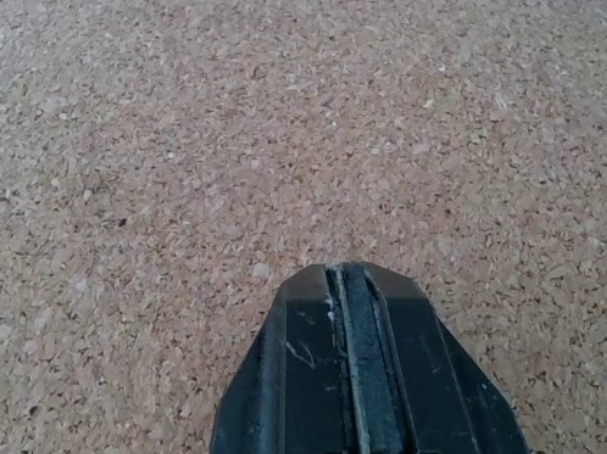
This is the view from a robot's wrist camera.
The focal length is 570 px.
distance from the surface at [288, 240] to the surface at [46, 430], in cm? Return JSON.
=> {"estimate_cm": 5.5}
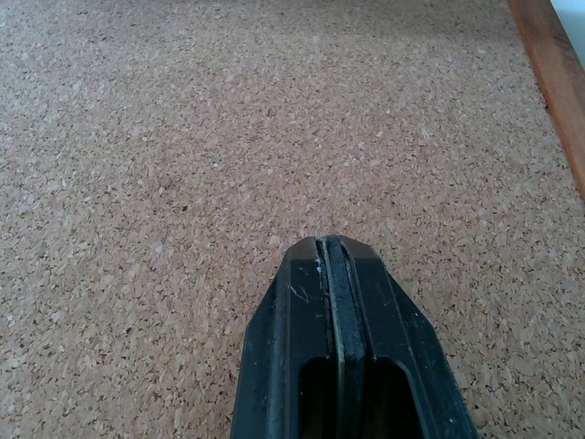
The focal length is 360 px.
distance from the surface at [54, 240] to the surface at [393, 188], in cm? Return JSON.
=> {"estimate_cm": 10.8}
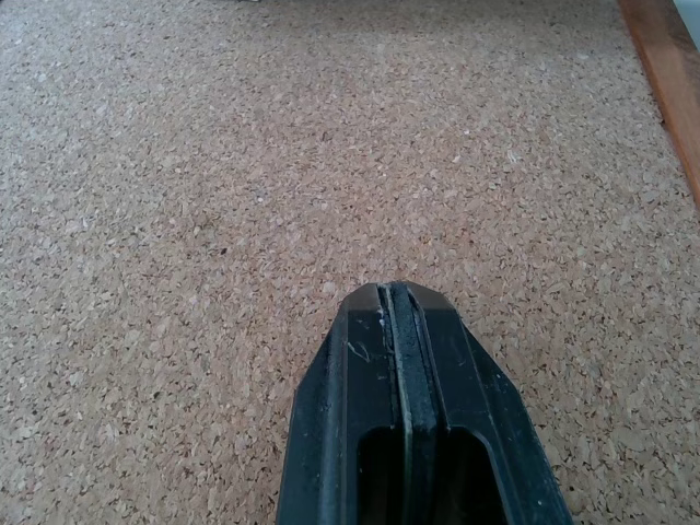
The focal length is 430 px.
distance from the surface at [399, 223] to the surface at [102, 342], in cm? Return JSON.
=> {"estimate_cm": 8.2}
